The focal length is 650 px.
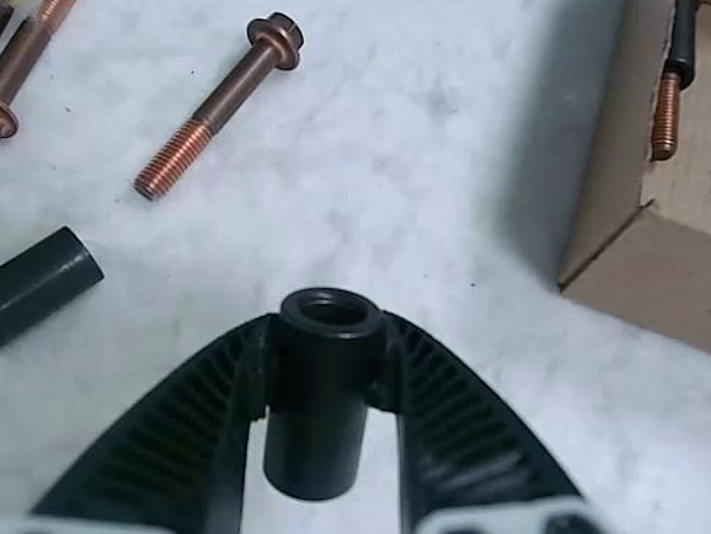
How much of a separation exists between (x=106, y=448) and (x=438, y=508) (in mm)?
47

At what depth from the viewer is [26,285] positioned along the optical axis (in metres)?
0.17

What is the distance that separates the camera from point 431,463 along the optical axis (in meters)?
0.09

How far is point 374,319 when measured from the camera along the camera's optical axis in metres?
0.12

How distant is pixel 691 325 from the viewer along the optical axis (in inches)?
7.33

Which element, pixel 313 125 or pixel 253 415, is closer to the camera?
pixel 253 415

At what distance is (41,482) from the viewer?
0.16m

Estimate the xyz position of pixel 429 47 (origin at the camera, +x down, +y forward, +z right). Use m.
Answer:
(-0.081, 0.241, 0.028)

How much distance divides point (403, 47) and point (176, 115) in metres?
0.09

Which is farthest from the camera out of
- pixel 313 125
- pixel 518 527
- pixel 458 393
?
pixel 313 125

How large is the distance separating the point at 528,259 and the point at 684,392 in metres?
0.06

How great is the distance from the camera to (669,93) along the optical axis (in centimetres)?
21.7

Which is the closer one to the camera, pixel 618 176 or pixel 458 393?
pixel 458 393

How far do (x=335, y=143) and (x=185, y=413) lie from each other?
0.13m

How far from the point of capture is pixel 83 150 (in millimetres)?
202

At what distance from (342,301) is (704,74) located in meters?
0.20

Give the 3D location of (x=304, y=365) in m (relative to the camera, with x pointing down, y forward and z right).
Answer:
(0.018, 0.118, -0.009)

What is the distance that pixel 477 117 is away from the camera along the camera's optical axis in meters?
0.23

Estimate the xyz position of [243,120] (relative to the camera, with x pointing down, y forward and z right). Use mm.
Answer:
(-49, 215, -37)

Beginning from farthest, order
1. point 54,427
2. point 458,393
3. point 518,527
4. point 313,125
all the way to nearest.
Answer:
point 313,125 > point 54,427 > point 458,393 > point 518,527

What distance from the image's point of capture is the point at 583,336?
0.648ft

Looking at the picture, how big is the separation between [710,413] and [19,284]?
192 mm

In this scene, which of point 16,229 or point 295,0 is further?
point 295,0
